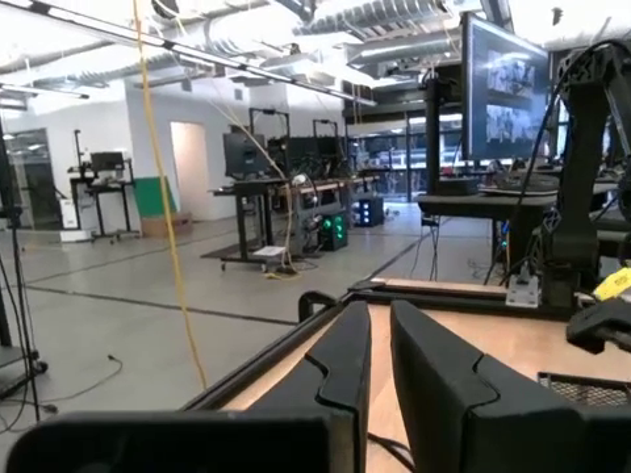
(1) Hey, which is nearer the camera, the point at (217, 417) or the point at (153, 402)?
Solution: point at (217, 417)
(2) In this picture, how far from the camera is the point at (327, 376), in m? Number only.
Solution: 0.07
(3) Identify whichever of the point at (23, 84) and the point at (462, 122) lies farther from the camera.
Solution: point at (23, 84)
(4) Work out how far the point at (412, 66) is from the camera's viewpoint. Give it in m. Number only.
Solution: 5.72
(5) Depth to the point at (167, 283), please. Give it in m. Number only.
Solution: 4.35
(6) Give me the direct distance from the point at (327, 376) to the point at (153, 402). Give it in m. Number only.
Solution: 2.37
